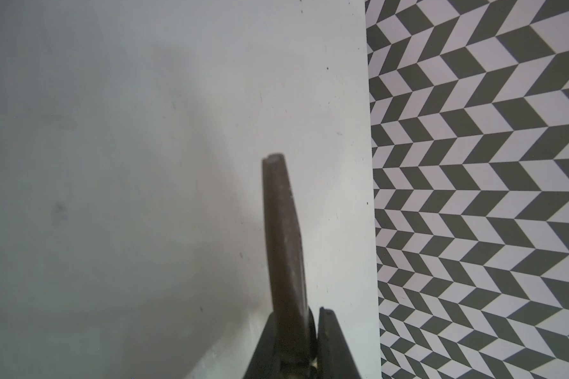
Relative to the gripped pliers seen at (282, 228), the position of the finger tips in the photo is lower.
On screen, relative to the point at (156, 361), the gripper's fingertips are higher.
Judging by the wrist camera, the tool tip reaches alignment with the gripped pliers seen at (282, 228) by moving up.
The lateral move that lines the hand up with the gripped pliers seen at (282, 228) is 0.5 cm to the left.
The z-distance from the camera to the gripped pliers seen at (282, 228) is 6.4 cm.
